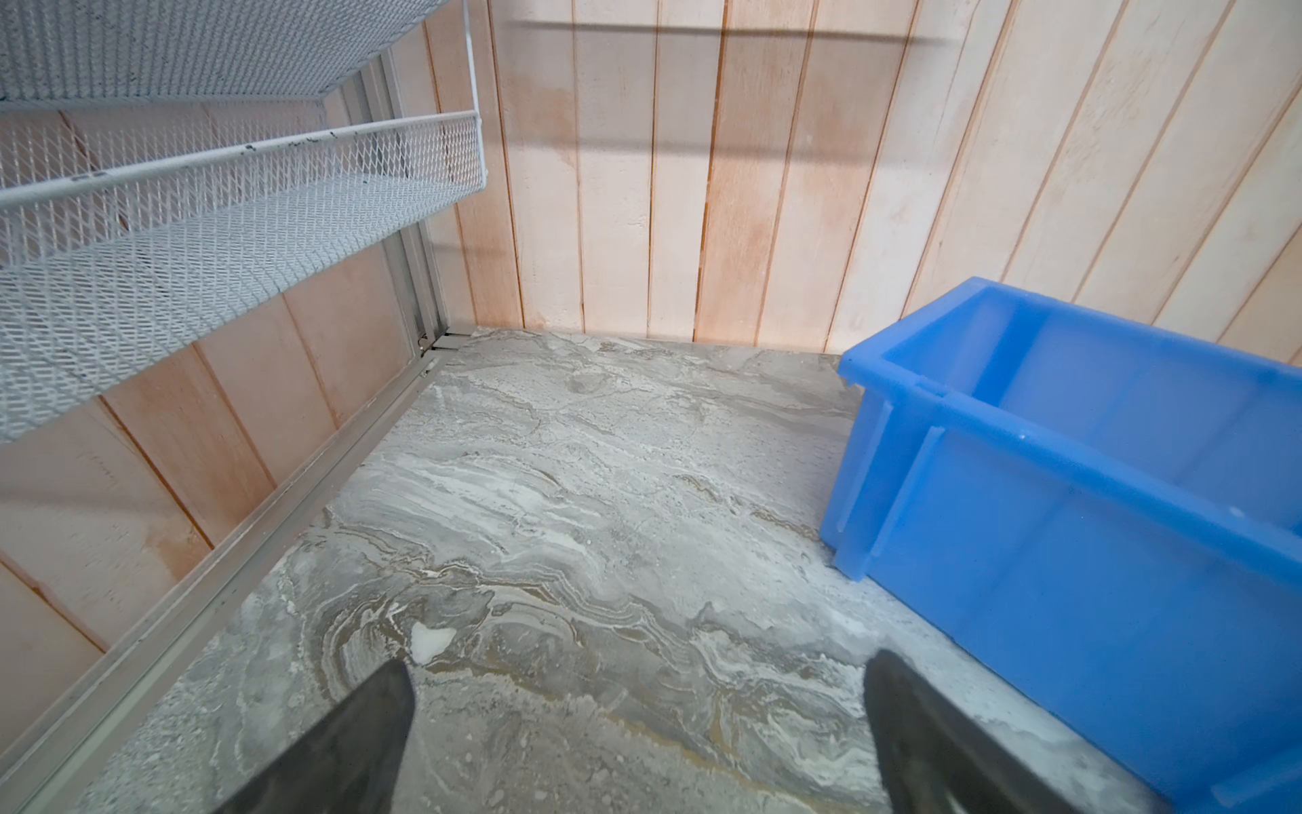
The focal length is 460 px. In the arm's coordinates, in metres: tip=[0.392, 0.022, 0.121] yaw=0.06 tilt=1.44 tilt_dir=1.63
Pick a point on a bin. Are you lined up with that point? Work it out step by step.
Bin: pixel (1056, 563)
Going straight down, the gripper lands: below the image
Gap right in the image ≈ 0.157 m
Gap up in the image ≈ 0.061 m
Image right, in the arm's axes = (cos(yaw), sin(yaw)) = (cos(0.06), sin(0.06)) = (0.998, 0.060)
Image up, in the arm's axes = (-sin(yaw), cos(yaw)) = (-0.060, 0.998)
Move = gap right × image right + gap up × image up = 0.157 × (0.998, 0.060) + 0.061 × (-0.060, 0.998) = (0.153, 0.070) m
Target = tip + move = (0.392, 0.022) + (0.153, 0.070) = (0.545, 0.092) m
Distance to move = √(0.153² + 0.070²) = 0.168 m
Lined up (within 0.02 m)? 0.168 ≥ 0.02, so no
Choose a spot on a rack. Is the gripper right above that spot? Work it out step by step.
Rack: pixel (176, 233)
Going straight down, the gripper lands: below the image
Gap right in the image ≈ -0.144 m
Gap up in the image ≈ 0.100 m
Image right, in the arm's axes = (cos(yaw), sin(yaw)) = (cos(0.06), sin(0.06)) = (0.998, 0.060)
Image up, in the arm's axes = (-sin(yaw), cos(yaw)) = (-0.060, 0.998)
Move = gap right × image right + gap up × image up = -0.144 × (0.998, 0.060) + 0.100 × (-0.060, 0.998) = (-0.150, 0.091) m
Target = tip + move = (0.392, 0.022) + (-0.150, 0.091) = (0.242, 0.113) m
Distance to move = √((-0.150)² + 0.091²) = 0.175 m
Lined up (within 0.02 m)? 0.175 ≥ 0.02, so no
